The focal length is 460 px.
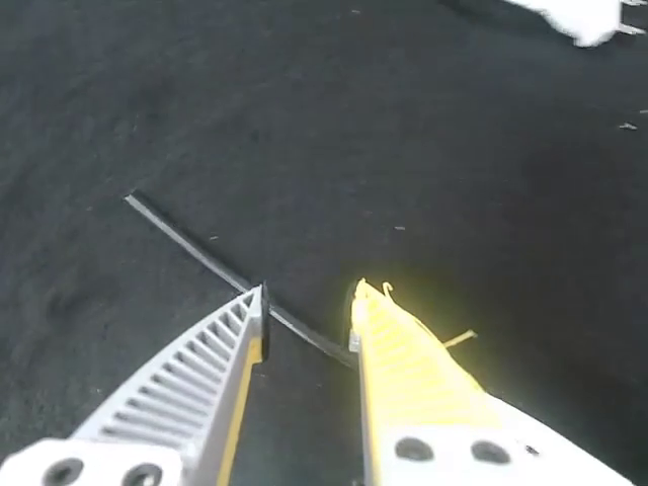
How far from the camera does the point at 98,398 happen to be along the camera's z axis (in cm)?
16.0

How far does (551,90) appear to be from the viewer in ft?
0.594

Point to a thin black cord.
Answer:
(201, 257)

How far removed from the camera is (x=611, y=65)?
18.2 cm

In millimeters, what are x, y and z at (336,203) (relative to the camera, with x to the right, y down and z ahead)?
(9, -13, 173)

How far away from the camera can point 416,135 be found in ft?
0.586

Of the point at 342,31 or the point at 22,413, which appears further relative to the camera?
the point at 342,31

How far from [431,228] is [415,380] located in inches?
3.56

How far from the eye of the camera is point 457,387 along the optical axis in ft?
0.284

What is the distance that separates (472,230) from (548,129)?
5.1cm

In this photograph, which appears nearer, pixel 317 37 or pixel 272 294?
pixel 272 294

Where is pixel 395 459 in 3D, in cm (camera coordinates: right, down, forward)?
(1.3, 3.4, 7.1)

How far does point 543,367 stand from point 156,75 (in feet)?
0.593

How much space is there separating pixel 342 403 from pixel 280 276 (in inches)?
1.92

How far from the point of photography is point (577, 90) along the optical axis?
0.181m

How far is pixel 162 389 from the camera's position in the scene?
3.46 inches

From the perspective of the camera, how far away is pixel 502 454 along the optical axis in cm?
7.2
